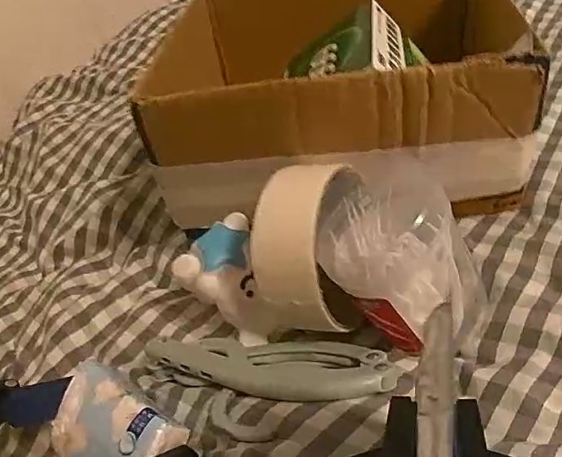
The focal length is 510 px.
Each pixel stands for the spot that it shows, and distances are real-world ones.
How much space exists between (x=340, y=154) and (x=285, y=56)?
178mm

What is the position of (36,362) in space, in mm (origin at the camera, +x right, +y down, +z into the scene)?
(-151, 72, 273)

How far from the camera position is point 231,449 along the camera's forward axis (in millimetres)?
176

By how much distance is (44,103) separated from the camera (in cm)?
52.0

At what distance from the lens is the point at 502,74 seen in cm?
21.1

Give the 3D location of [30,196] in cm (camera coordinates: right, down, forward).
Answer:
(-22.7, -3.3, 41.4)

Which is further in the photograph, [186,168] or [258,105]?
[186,168]

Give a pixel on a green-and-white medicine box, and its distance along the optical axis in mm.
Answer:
(358, 44), 251 mm

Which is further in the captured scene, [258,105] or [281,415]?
[258,105]

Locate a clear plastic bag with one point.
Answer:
[399,248]

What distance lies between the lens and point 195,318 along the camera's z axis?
0.270 m

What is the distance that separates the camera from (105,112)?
47.4 centimetres

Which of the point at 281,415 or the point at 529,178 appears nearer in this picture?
the point at 281,415

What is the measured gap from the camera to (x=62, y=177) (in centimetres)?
42.0

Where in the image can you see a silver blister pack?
(434, 387)

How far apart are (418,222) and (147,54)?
0.478 metres

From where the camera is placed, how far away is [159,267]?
31.5 centimetres

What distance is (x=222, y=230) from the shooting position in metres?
0.249

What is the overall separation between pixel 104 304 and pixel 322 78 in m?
0.183

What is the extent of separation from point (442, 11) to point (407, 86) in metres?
0.182
